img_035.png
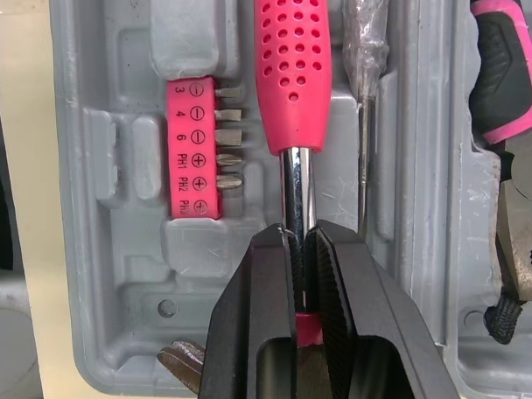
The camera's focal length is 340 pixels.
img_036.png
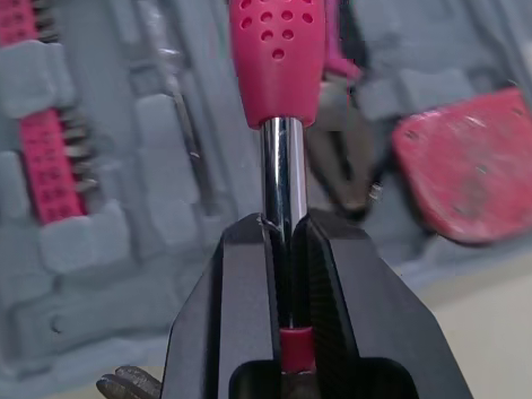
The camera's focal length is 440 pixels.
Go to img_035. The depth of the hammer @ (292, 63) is 9.6 centimetres.
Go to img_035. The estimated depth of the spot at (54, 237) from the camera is 12.9 centimetres.
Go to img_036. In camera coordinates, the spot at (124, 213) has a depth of 17.3 centimetres.
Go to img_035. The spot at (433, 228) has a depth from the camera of 11.0 centimetres.
